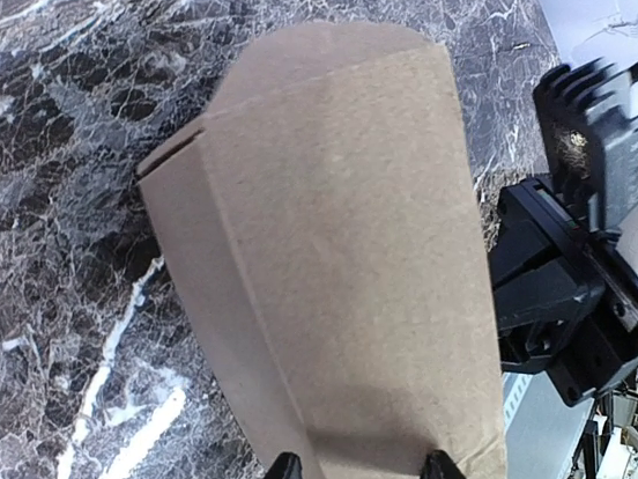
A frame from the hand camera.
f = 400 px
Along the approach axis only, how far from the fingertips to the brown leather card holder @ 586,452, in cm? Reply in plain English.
This photo doesn't show any brown leather card holder.
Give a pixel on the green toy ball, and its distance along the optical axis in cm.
I can't answer that: there isn't a green toy ball in the photo.
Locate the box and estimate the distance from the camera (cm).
347,247, 7.5 cm
